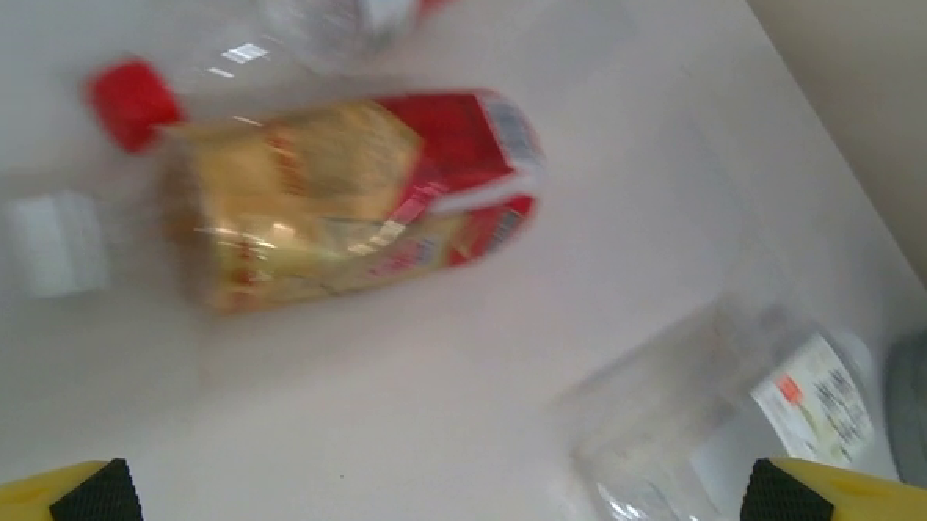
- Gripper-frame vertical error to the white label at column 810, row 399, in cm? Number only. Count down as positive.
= 11.2
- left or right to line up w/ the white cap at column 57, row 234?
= left
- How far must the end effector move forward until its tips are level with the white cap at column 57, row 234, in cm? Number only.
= 8.8
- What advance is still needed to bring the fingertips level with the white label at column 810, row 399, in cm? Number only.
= 16.4
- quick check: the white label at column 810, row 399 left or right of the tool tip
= right
